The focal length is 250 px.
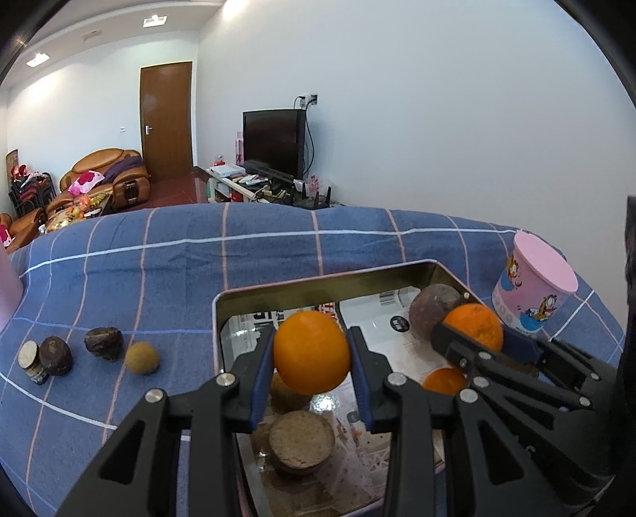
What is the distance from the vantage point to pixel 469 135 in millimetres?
690

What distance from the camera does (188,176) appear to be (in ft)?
11.303

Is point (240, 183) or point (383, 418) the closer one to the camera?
point (383, 418)

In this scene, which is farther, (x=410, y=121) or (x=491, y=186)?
(x=410, y=121)

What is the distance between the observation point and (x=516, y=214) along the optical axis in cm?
64.9

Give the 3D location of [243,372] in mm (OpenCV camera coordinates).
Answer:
(-25, 37, 81)

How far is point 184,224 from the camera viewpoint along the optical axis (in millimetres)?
220

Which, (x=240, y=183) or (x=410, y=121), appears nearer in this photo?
(x=410, y=121)

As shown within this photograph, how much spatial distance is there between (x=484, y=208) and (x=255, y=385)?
40.29 inches

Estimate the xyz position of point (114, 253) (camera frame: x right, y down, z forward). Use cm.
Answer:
(-21.1, -2.0, 19.8)

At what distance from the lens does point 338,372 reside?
0.094 meters

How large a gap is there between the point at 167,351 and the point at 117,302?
89mm

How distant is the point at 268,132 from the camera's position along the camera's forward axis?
145.7cm

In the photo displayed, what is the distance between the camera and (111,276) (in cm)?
19.4

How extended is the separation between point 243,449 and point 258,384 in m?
0.080

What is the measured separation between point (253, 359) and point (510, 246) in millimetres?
366

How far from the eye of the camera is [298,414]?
0.359ft

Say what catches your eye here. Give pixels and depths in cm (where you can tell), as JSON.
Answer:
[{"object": "tan round fruit", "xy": [142, 358], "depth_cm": 13.7}, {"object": "brown round fruit", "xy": [302, 442], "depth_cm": 9.7}, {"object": "metal tin", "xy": [318, 280], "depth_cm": 18.5}, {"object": "small jar", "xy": [32, 360]}]
